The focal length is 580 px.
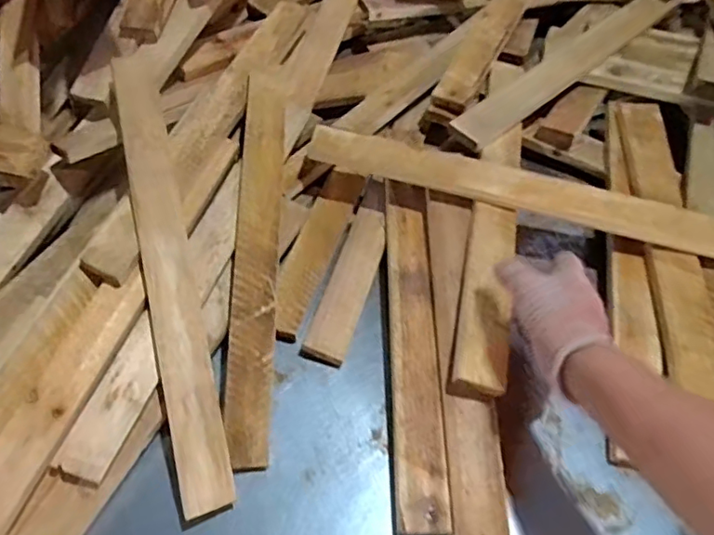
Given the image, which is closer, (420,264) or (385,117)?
(420,264)

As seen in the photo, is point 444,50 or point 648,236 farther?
point 444,50

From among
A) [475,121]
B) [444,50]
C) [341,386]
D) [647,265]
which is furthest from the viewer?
[444,50]

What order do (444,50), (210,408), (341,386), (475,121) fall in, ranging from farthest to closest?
(444,50) > (475,121) > (341,386) > (210,408)

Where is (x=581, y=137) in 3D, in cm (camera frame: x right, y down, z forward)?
(31.4, -18.3, 83.0)

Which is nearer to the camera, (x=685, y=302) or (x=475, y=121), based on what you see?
(x=685, y=302)

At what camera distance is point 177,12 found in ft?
2.516

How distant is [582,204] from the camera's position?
700mm

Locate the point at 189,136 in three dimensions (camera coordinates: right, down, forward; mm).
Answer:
(-206, -162, 702)

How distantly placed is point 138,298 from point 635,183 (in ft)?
2.063

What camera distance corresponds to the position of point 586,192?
703mm

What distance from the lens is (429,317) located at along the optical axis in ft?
2.156

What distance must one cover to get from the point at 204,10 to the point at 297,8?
0.482 ft

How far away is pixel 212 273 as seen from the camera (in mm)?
654

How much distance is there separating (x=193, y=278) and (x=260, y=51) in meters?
0.366

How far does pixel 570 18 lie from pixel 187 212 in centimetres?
77.3

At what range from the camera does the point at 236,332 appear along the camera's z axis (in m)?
0.617

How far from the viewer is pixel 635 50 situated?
92.5 centimetres

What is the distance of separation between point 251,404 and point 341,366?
0.112 m

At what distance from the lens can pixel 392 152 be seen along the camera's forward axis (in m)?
0.705

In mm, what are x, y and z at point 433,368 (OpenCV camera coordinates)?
(81, 108, 622)

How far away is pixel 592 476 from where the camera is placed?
0.597 meters

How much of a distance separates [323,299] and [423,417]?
181 millimetres
